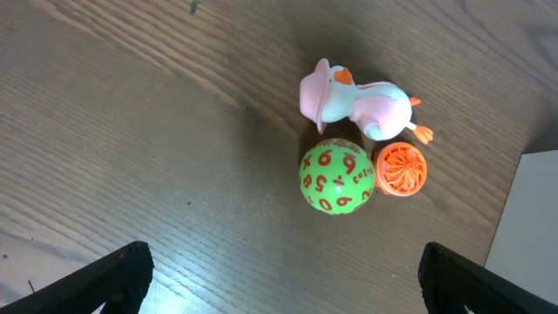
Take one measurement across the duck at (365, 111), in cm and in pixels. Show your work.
Physical span ≈ 13.2 cm
Edges: (299, 87), (432, 136)
Span in the image = √((432 - 299)² + (136 - 87)²) = 142 px
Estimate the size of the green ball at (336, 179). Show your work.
Physical span ≈ 6.2 cm
Edges: (336, 139), (336, 214)
Span in the image = 214 - 139 = 75 px
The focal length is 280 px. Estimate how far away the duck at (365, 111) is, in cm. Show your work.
Depth = focal length × physical span / span in the image = 280 × 13.2 / 142 = 26.0 cm
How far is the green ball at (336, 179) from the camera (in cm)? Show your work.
Depth = focal length × physical span / span in the image = 280 × 6.2 / 75 = 23.1 cm
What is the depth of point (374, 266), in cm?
28.2
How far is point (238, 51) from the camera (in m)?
0.29
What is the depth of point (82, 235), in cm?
25.0
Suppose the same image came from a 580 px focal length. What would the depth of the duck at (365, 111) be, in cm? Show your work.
Depth = focal length × physical span / span in the image = 580 × 13.2 / 142 = 53.9 cm
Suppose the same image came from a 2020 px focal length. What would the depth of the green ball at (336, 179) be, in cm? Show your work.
Depth = focal length × physical span / span in the image = 2020 × 6.2 / 75 = 167.0 cm
